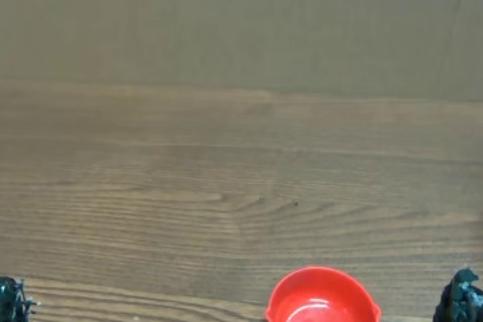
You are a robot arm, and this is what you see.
After a horizontal flip of this photo, the gripper would be on which side of the red cup: left or right?
right

If the red cup were shoved to the right across the picture, would it head toward the edge or the middle?
the edge

